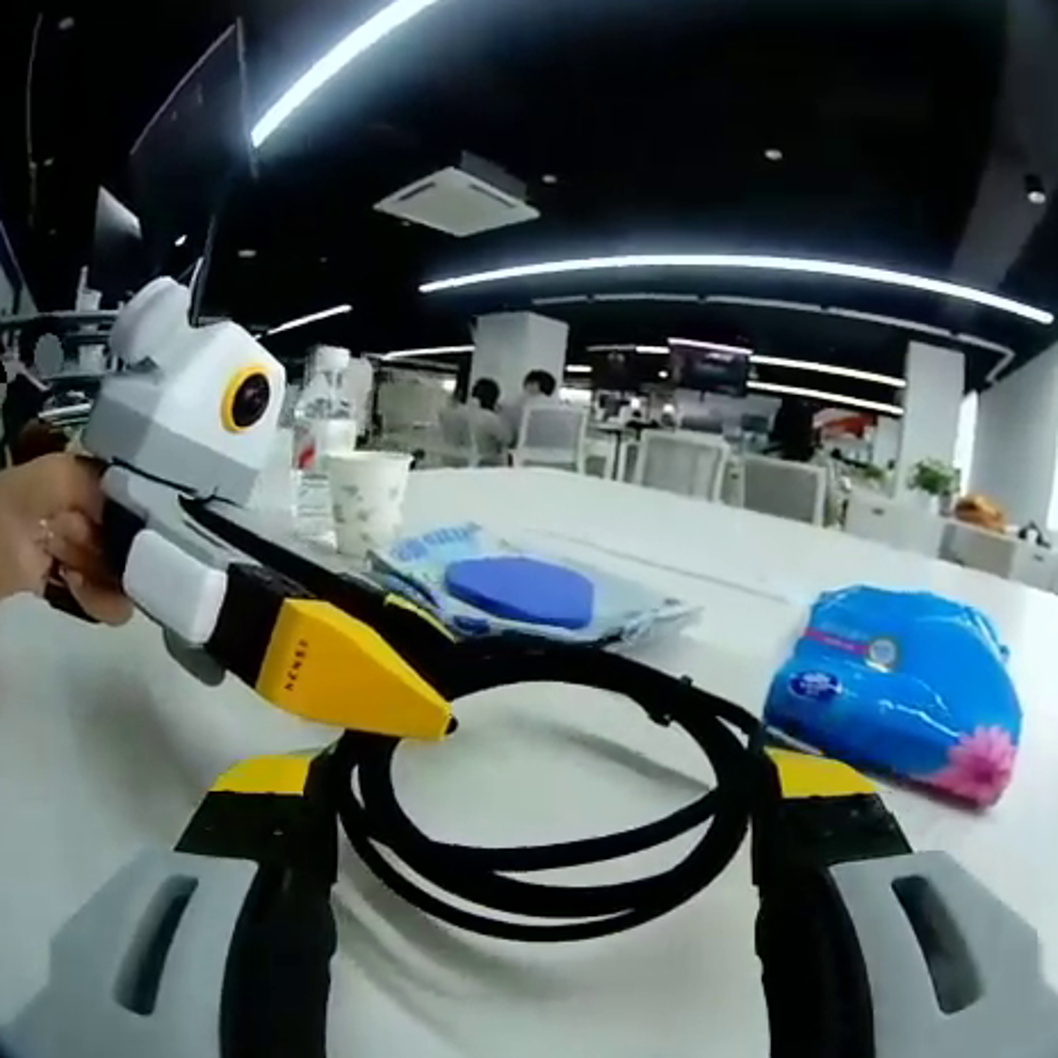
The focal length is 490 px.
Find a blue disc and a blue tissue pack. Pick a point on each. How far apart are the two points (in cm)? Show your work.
Blue disc: pixel (527, 591), depth ≈ 31.8 cm
Blue tissue pack: pixel (892, 685), depth ≈ 16.9 cm
Difference across the image ≈ 17.0 cm
Depth difference = 31.8 - 16.9 = 14.9 cm
Distance = √(difference across the image² + depth difference²) = √(17.0² + 14.9²) = 22.6 cm
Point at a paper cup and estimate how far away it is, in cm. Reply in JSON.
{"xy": [365, 479], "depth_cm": 36.3}
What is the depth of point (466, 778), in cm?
16.5
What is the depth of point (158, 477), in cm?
13.2
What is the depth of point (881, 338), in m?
4.341
